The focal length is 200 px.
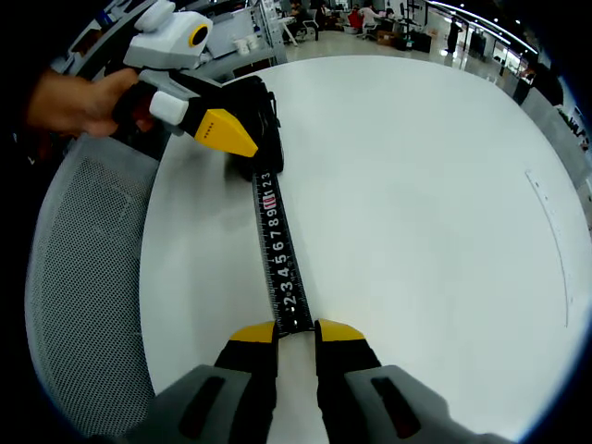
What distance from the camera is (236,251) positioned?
16.0 centimetres

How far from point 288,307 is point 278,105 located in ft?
0.881

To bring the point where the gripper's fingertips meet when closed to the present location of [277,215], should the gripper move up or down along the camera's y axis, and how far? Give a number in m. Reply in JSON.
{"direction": "up", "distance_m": 0.072}

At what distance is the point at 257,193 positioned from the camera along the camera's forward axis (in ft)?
0.541

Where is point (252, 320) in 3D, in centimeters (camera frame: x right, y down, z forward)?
(-3.5, 6.9, 13.4)

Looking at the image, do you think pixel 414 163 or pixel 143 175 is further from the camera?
pixel 143 175

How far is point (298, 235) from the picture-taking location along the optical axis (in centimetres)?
15.8

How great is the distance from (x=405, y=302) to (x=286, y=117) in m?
0.248

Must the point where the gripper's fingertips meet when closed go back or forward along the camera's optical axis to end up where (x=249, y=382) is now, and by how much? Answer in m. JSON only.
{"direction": "back", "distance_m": 0.073}

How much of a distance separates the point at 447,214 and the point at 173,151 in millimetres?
375

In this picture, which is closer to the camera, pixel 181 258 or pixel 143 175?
pixel 181 258

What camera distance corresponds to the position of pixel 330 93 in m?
0.247

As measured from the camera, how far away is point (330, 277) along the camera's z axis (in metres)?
0.140

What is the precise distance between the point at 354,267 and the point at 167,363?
196 mm

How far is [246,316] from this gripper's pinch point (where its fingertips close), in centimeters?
4.6

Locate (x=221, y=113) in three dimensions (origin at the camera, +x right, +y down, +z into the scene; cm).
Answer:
(-5.8, -8.7, 12.0)

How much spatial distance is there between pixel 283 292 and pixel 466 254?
16.0 centimetres

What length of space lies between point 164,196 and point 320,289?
0.222 metres

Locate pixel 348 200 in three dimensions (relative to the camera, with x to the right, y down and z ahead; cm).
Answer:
(4.3, -2.5, 16.4)

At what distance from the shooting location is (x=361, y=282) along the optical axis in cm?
13.5

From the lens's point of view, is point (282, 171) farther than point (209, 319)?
Yes

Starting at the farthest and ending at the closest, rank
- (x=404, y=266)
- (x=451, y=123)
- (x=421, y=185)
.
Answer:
(x=451, y=123)
(x=421, y=185)
(x=404, y=266)

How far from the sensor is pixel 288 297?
11.7 cm

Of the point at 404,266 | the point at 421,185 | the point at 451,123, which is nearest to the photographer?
the point at 404,266

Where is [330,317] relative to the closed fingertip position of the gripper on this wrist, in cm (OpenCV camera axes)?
(1.9, 0.1, 0.2)

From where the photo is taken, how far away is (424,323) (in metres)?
0.113

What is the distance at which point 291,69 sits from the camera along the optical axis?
0.318 meters
